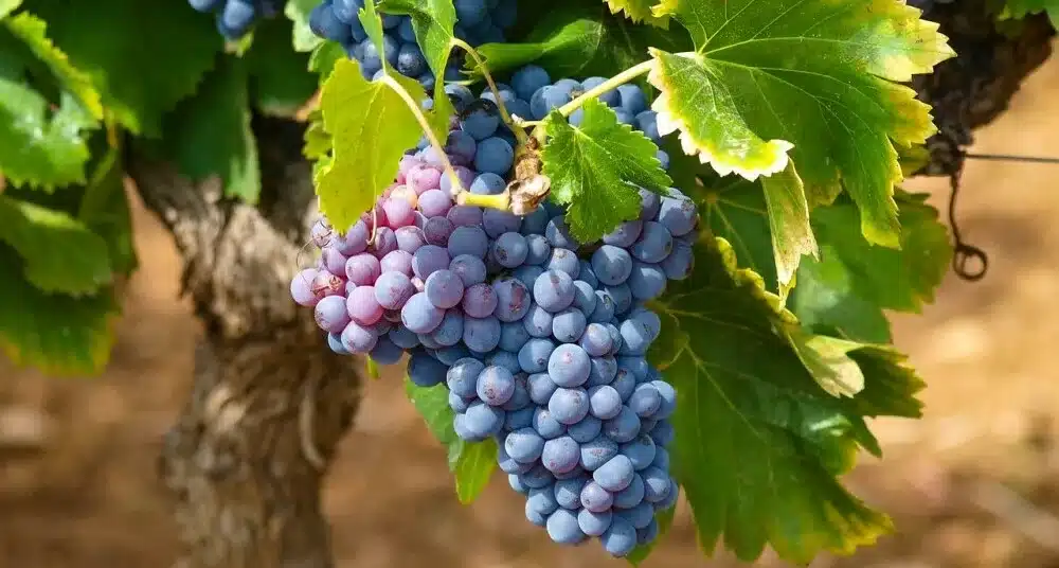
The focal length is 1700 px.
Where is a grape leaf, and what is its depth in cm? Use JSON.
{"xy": [766, 419], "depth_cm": 67.2}
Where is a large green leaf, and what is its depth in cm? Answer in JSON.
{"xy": [349, 136], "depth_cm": 54.9}
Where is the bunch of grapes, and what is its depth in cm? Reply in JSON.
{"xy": [520, 316], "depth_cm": 56.6}
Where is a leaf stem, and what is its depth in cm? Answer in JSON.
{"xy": [426, 131], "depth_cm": 54.8}
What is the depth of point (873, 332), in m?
0.70
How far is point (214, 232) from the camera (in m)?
0.89
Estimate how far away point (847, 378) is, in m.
0.62
